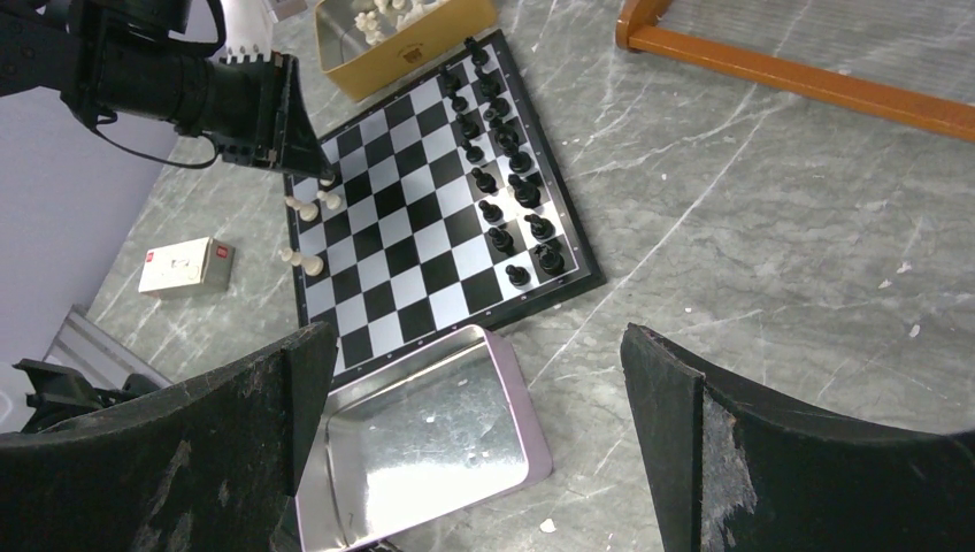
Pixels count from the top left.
<question>Would the box near (184,267) make it through a 9 centimeters-wide passage?</question>
<answer>Yes.</answer>
<question>I want to know how far the white pawn near (306,209) is from the camera. Reply in plain English.</question>
<answer>I'd estimate 51 centimeters.</answer>
<question>If I'm looking through this camera, how far away is the box near (184,267)? Reply in plain English.</question>
<answer>The camera is 55 centimeters from the box near (184,267).</answer>
